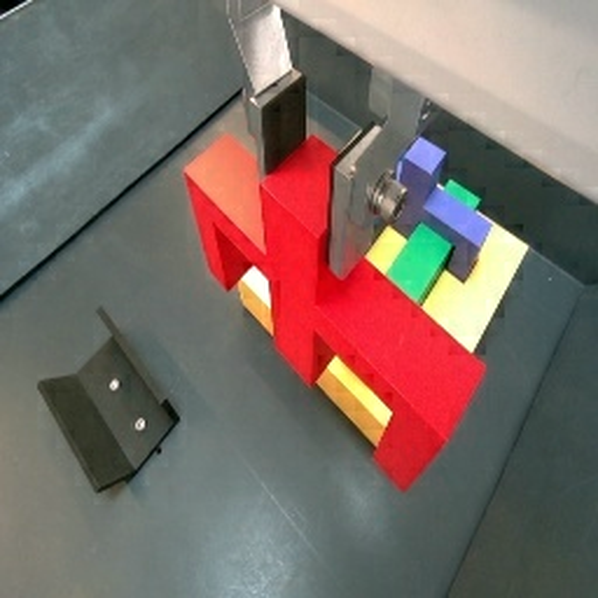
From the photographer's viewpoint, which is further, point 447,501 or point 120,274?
point 120,274

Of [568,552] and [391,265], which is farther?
[391,265]

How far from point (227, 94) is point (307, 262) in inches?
20.79

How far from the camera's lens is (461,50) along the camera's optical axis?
2.46 inches

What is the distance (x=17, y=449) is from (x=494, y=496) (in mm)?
491

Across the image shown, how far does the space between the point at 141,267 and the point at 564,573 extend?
489mm

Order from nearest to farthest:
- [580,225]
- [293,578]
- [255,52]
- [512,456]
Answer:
[255,52], [293,578], [512,456], [580,225]

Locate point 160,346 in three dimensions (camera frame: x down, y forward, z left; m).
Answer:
(0.043, 0.432, 0.157)

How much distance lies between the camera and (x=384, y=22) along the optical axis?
71 mm

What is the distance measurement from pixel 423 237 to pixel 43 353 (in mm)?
452

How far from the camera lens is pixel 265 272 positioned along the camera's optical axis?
18.2 cm

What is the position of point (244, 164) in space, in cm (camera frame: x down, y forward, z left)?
(-5.5, 19.8, 2.6)

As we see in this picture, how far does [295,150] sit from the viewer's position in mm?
153

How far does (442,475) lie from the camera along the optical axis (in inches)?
14.18

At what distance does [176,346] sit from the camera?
1.417ft

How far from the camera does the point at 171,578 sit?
1.099 feet

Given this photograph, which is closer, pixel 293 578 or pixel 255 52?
pixel 255 52

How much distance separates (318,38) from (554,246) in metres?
0.381

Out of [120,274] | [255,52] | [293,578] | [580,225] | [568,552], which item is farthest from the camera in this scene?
[120,274]

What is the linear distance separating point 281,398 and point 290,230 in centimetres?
27.6

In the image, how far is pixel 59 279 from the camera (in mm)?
480

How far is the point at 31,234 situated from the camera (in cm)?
48.1

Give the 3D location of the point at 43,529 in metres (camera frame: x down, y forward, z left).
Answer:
(0.171, 0.357, 0.246)
